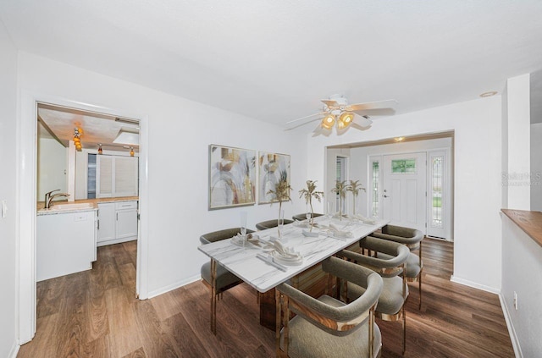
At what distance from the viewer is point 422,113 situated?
3.01 m

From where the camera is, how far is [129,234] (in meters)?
4.35

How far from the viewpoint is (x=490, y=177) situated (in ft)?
8.23

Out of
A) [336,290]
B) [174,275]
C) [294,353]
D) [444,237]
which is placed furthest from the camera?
[444,237]

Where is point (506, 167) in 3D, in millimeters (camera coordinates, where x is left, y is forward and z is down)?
(-2583, 2225, -130)

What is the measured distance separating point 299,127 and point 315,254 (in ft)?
9.24

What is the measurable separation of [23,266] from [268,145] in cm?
319

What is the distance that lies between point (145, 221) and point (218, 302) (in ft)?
4.12

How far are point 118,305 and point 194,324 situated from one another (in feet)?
3.20

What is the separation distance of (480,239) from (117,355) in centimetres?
404

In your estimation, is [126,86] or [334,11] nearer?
[334,11]

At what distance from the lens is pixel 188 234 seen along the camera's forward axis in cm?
271

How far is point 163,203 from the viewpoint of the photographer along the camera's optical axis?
249 cm

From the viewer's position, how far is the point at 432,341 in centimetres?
174

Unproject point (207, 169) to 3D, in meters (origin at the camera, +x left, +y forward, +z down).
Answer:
(0.91, 2.88, -0.13)

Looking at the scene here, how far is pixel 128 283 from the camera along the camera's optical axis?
267cm

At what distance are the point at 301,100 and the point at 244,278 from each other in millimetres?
2246

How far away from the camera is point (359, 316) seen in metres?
1.01

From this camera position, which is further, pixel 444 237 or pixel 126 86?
pixel 444 237

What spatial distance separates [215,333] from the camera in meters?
1.82

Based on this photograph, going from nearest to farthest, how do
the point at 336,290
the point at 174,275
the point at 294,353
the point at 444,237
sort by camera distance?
the point at 294,353 → the point at 336,290 → the point at 174,275 → the point at 444,237

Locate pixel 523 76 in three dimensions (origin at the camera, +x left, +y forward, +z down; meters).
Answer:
(-2.48, 1.99, -1.01)

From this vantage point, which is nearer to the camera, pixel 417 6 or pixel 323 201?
pixel 417 6
